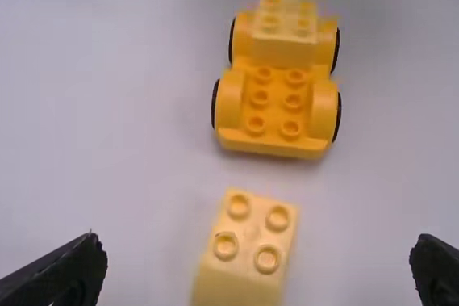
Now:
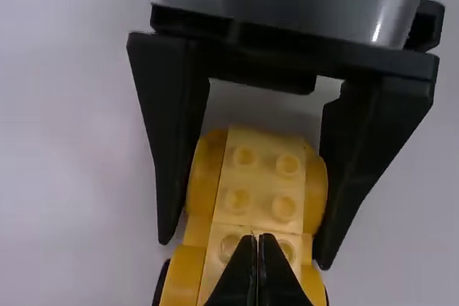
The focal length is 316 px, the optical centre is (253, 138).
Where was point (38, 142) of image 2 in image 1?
[129, 48]
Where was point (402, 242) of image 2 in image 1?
[417, 92]
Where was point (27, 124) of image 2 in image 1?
[121, 39]
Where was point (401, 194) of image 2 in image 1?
[414, 62]
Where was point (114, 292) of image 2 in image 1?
[197, 128]
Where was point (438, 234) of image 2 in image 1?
[449, 86]
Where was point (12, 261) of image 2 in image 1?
[125, 113]
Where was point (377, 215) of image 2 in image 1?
[395, 76]
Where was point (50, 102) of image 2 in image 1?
[134, 25]
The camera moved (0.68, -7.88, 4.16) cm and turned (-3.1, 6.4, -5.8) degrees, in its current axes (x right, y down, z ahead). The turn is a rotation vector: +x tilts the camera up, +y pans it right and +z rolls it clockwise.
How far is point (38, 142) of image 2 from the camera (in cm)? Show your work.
Match in image 1: (129, 48)
Lens distortion: small
Without the rotation = (129, 48) rotated by (3.1, -6.4, 5.8) degrees = (95, 9)
Shift in y = 9 - 142 = -133 px
Pixels from centre = 9 - 138 = -129 px
Depth = (focal length * move down - pixels from centre * move ahead) / shift = (316 * (-7.88) - (-129) * 4.16) / (-133) = (-2490.08 - (-536.64)) / (-133) = -1953.44 / (-133) = 14.7 cm
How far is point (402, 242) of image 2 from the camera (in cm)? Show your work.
Match in image 1: (417, 92)
Lens distortion: small
Without the rotation = (417, 92) rotated by (3.1, -6.4, 5.8) degrees = (380, 92)
Shift in y = 92 - 242 = -150 px
Pixels from centre = 92 - 138 = -46 px
Depth = (focal length * move down - pixels from centre * move ahead) / shift = (316 * (-7.88) - (-46) * 4.16) / (-150) = (-2490.08 - (-191.36)) / (-150) = -2298.72 / (-150) = 15.3 cm
